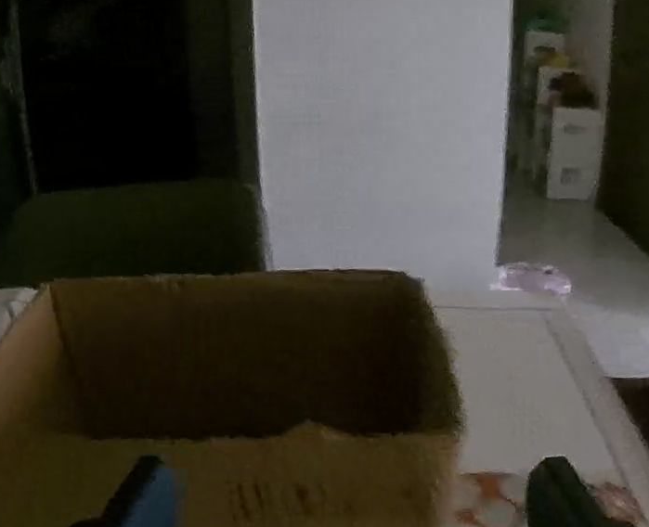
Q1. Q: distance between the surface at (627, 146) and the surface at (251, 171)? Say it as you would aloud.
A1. Two hundred thirty-three centimetres

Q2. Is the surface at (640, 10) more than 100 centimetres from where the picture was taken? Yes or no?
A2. Yes

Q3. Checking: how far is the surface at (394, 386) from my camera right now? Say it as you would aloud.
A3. Thirty-six centimetres

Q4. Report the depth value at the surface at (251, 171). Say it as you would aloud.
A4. One hundred thirty-nine centimetres

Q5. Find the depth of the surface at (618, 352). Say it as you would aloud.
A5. One hundred eighty centimetres

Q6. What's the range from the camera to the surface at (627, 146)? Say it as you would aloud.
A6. Two hundred seventy-eight centimetres

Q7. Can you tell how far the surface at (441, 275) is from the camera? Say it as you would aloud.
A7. One hundred forty-seven centimetres

